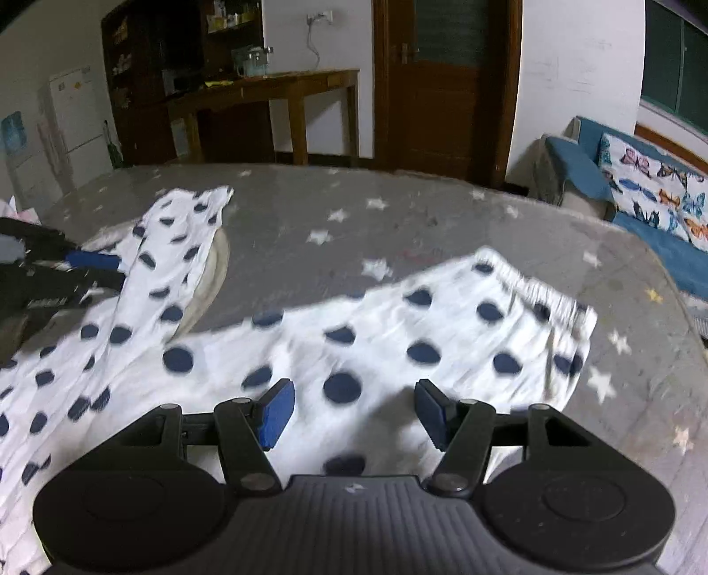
Query: Depth of the surface at (415, 68) from the viewer? Roughly is fine.
Result: 173 centimeters
Query: Depth of the surface at (265, 224) from the viewer? Roughly is fine.
Result: 33 centimeters
Query: Depth of the surface at (566, 378) from the viewer? Roughly is fine.
Result: 18 centimeters
Query: Depth of the surface at (113, 116) from the viewer? Roughly is fine.
Result: 252 centimeters
